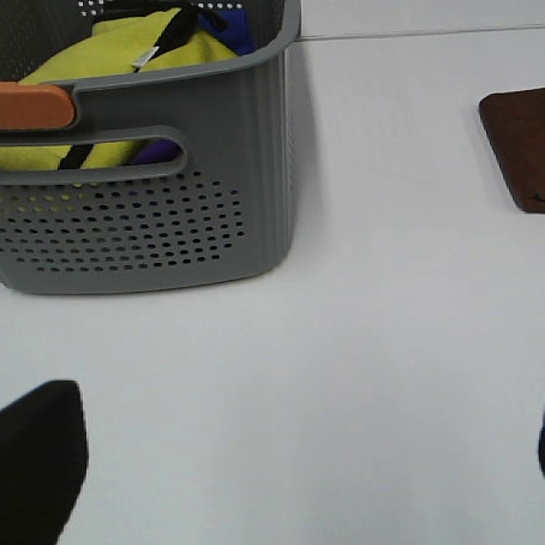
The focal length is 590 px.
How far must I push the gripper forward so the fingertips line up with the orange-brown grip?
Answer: About 191 millimetres.
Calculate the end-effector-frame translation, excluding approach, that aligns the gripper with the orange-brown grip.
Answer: Just 143 millimetres to the left and 41 millimetres up.
